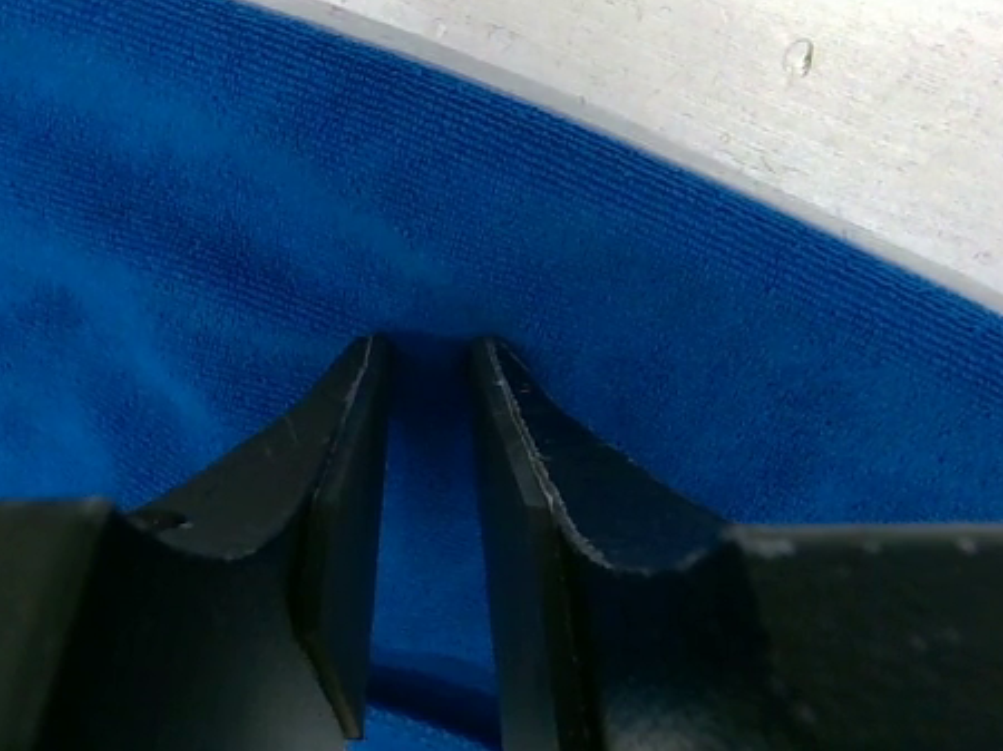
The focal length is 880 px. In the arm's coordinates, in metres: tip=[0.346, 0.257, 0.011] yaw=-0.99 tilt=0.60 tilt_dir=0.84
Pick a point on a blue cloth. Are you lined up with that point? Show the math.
Blue cloth: pixel (54, 210)
Spot straight below the gripper: (431, 350)
Offset right in the image ≈ -0.068 m
Offset up in the image ≈ 0.023 m
Image right, in the arm's axes = (cos(yaw), sin(yaw)) = (cos(-0.99), sin(-0.99)) = (0.549, -0.836)
Image up, in the arm's axes = (-sin(yaw), cos(yaw)) = (0.836, 0.549)
Move = offset right × image right + offset up × image up = -0.068 × (0.549, -0.836) + 0.023 × (0.836, 0.549) = (-0.018, 0.069) m
New position = tip + move = (0.346, 0.257) + (-0.018, 0.069) = (0.328, 0.326) m
Length of the move = √((-0.018)² + 0.069²) = 0.071 m
Lined up (within 0.02 m)? 0.071 ≥ 0.02, so no
